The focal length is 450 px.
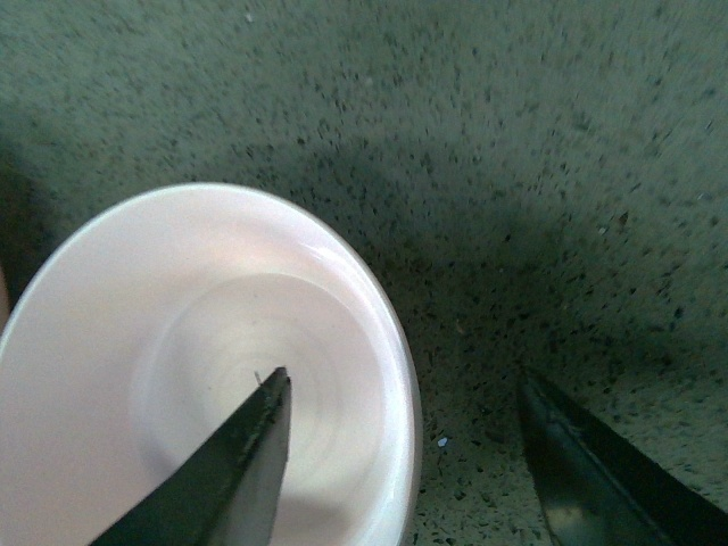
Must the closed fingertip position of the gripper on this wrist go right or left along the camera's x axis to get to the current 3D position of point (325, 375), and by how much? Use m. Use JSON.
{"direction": "left", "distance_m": 0.020}

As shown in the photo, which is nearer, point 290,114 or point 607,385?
point 607,385

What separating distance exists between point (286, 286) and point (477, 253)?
0.062 metres

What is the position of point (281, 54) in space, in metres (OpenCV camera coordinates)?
(-0.032, -0.086, 0.173)

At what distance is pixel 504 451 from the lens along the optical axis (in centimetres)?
12.6

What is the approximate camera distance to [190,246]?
0.137 meters

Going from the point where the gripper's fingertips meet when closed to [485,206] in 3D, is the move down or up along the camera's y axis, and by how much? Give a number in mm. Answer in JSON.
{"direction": "up", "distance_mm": 45}

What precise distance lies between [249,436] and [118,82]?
0.182m

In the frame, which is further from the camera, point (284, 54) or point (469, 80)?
point (284, 54)

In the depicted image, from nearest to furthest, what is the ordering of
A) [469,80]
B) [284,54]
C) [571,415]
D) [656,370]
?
[571,415]
[656,370]
[469,80]
[284,54]

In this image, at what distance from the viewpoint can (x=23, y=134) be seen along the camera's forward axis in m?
0.200

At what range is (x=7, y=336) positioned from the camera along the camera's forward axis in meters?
0.124

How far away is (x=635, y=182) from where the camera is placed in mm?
131

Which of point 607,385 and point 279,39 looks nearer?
point 607,385

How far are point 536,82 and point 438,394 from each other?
0.104 metres

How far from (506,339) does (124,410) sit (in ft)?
0.414

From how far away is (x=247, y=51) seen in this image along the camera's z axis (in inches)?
7.00

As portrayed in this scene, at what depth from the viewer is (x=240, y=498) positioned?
7.0 centimetres

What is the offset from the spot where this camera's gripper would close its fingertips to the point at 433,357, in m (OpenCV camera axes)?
(0.013, 0.001, 0.036)

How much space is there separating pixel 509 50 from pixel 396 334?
0.112 metres

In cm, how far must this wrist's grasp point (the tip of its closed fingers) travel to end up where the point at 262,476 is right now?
3.6

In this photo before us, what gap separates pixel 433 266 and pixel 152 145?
0.403ft

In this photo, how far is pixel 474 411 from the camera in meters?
0.131

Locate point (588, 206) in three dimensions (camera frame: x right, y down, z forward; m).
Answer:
(0.066, -0.021, 0.134)

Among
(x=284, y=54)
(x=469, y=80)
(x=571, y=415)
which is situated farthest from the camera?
(x=284, y=54)

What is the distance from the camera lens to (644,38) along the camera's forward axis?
0.140 meters

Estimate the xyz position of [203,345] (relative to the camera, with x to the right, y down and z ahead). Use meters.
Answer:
(-0.055, 0.023, 0.154)
